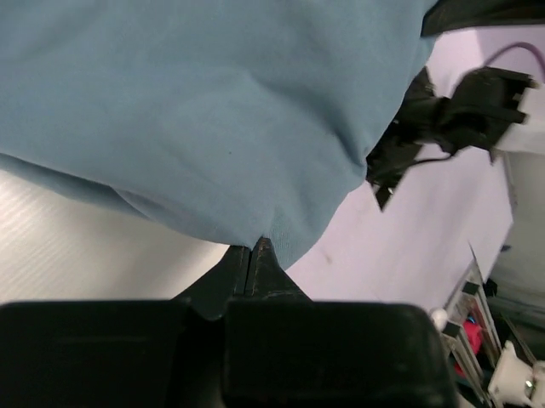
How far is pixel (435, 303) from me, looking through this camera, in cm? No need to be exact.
around 67 cm

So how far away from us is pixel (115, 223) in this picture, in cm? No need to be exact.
around 27 cm

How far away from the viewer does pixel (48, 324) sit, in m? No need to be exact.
around 0.03 m

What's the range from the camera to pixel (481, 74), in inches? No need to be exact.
around 15 in

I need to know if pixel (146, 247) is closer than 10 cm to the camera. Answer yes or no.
no

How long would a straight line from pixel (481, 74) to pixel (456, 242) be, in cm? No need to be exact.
around 41 cm

